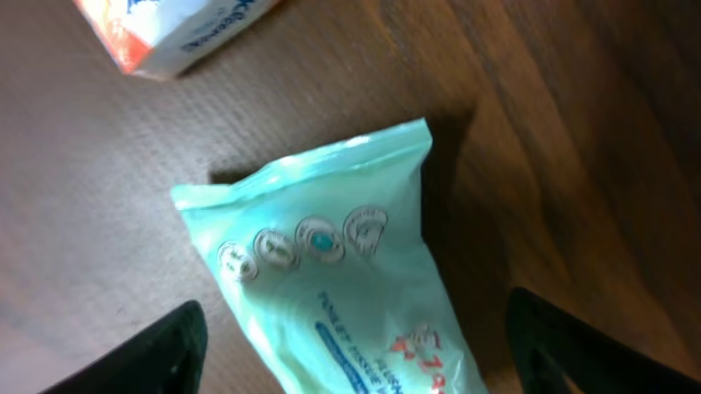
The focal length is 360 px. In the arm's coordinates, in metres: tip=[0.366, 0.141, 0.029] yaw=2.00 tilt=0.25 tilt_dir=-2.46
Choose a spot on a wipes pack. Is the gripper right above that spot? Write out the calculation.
Wipes pack: at (305, 233)
Where the gripper would land: (348, 309)
Error right in the image ≈ -0.013 m
Error up in the image ≈ 0.022 m
Image right, in the arm's axes = (cos(yaw), sin(yaw)) = (cos(2.00), sin(2.00)) = (-0.416, 0.909)
Image up, in the arm's axes = (-sin(yaw), cos(yaw)) = (-0.909, -0.416)
Move = error right × image right + error up × image up = -0.013 × (-0.416, 0.909) + 0.022 × (-0.909, -0.416) = (-0.015, -0.021) m
Target = tip + move = (0.366, 0.141) + (-0.015, -0.021) = (0.351, 0.120) m
Length of the move = √((-0.015)² + (-0.021)²) = 0.026 m
Lined up (within 0.02 m)? 0.026 ≥ 0.02, so no
